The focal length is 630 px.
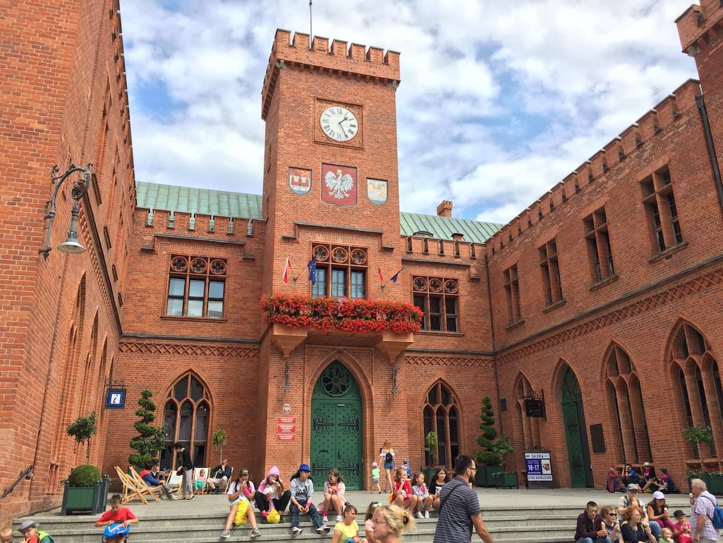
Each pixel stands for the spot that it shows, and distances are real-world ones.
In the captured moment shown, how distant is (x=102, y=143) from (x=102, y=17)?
9.74 feet

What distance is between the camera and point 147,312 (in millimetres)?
22047

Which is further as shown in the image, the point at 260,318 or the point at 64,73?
the point at 260,318

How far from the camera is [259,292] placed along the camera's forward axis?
23.4m

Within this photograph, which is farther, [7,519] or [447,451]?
[447,451]

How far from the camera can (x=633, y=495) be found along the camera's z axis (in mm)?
10578

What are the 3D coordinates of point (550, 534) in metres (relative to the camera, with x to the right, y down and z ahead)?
(3.56, 4.93, 11.77)

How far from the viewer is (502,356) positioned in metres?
24.9

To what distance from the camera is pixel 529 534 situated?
1171 centimetres

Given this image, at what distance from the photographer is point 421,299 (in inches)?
1013

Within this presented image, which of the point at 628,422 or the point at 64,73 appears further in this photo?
the point at 628,422

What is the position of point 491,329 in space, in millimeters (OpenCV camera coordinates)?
(5387, 2401, 25875)

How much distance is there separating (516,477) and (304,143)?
553 inches

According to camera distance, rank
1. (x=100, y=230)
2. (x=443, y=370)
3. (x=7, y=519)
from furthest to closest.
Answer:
(x=443, y=370)
(x=100, y=230)
(x=7, y=519)

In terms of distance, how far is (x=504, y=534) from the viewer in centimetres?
1153

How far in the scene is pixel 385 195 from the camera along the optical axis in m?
23.5

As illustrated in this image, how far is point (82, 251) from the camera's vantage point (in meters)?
8.80

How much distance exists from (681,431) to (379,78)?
53.6 ft

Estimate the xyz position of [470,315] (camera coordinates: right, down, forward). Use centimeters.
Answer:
(449, 183, 2584)

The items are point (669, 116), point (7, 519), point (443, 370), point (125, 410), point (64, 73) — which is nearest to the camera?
point (7, 519)

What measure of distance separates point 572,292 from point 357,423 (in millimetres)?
8488

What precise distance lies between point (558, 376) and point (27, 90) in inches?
703

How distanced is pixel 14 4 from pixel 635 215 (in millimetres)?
16223
